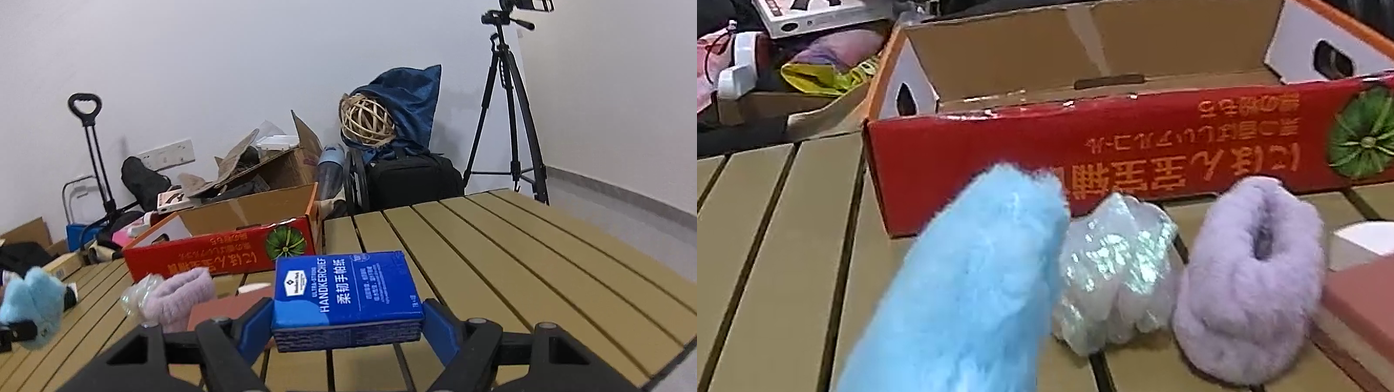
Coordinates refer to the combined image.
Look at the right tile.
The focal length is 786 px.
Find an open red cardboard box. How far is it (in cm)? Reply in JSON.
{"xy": [1147, 148], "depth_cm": 41.3}
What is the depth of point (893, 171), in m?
0.43
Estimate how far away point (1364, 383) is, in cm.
27.2
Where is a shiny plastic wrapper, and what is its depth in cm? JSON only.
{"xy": [1116, 274], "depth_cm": 30.7}
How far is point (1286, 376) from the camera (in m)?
0.29
